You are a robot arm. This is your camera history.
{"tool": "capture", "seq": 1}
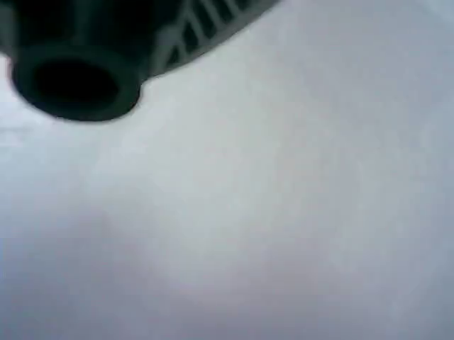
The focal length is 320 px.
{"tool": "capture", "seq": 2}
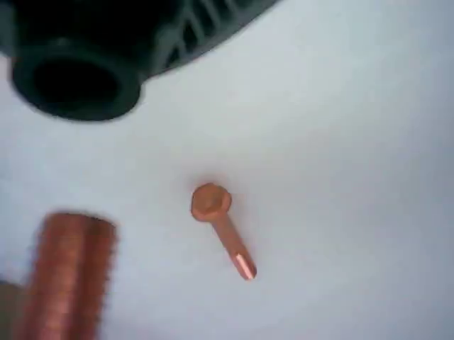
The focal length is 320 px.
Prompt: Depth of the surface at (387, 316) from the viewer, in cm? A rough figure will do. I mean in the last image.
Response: 23

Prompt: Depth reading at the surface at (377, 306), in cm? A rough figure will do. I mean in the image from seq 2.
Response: 24

